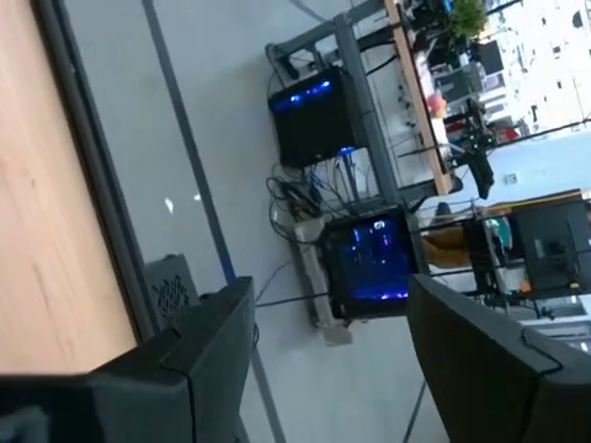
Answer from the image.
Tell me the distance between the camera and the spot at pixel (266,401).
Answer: 1.82 m
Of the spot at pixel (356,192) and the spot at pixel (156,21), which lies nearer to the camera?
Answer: The spot at pixel (156,21)
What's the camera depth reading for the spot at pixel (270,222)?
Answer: 2.15 m
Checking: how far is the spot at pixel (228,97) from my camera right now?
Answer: 2.09 m
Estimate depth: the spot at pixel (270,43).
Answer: 2.64 m
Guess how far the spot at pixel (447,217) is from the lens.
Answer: 2.60 m
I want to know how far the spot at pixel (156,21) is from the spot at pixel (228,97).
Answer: 0.49 m
